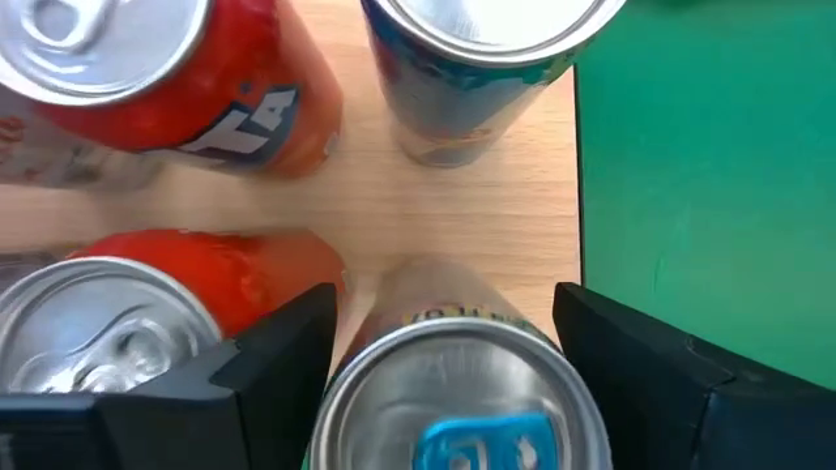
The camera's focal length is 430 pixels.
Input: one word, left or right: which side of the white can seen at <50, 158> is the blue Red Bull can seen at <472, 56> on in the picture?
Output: right
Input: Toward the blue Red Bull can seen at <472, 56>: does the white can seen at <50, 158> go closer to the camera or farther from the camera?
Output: closer
